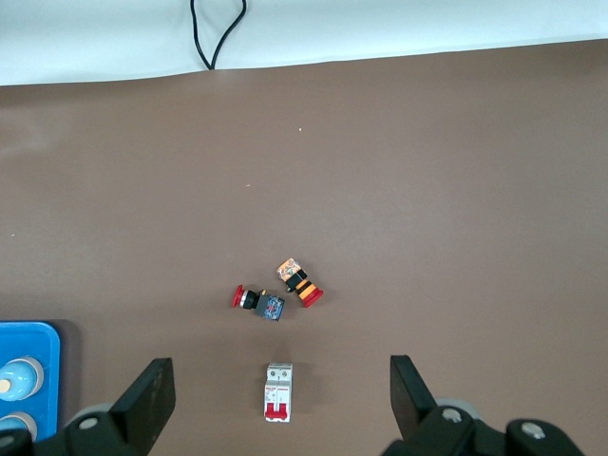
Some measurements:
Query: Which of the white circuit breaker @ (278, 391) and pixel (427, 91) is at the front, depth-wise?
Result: It's the white circuit breaker @ (278, 391).
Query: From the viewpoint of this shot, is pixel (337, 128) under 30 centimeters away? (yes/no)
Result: No.
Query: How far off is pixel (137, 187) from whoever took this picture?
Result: Looks like 61.7 centimeters.
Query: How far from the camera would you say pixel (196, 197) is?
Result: 61.3 centimeters or so.
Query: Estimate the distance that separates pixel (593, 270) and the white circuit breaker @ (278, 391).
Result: It's about 53.5 centimeters.
